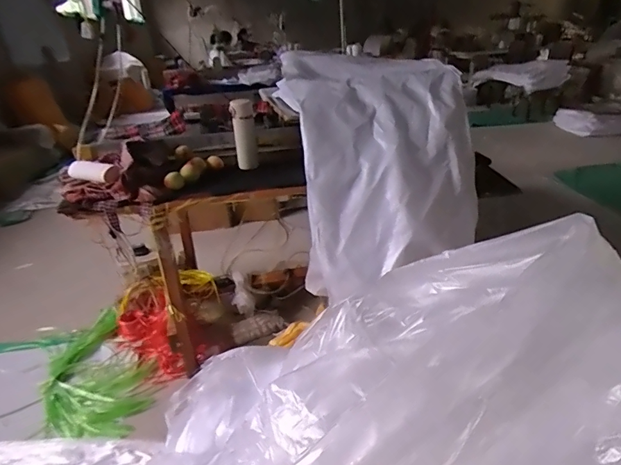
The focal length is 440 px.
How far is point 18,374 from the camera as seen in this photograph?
1.77 m

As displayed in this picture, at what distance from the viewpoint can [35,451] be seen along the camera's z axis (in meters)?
1.45

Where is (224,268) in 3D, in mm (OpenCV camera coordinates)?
(-432, 180, 2196)

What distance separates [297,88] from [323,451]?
1427 millimetres

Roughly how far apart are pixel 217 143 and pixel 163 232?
0.36 m

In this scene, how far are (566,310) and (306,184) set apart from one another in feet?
3.71

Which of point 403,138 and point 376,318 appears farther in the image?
point 403,138

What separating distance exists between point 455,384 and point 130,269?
2002mm

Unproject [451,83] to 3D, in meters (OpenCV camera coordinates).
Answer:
(0.454, -0.482, 1.400)

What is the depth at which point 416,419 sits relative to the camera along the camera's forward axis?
0.24 metres

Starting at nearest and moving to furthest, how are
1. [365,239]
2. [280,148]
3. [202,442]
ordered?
[202,442] → [365,239] → [280,148]

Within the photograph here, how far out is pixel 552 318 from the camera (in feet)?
0.77

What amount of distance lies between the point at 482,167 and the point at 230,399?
3.563ft

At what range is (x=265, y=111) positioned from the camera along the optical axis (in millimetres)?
1831

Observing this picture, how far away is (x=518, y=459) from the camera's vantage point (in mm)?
245

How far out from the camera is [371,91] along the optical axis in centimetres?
141.9

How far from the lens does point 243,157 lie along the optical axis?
149.6 cm

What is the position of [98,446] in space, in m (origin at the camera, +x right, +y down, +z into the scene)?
(-0.688, 0.696, 1.430)

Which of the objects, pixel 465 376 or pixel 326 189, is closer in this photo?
pixel 465 376

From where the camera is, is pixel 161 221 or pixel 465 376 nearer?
pixel 465 376

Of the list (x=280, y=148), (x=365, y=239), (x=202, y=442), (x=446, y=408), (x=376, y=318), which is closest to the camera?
(x=446, y=408)

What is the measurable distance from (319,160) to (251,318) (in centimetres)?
92.2

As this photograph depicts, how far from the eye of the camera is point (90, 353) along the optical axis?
193.5cm
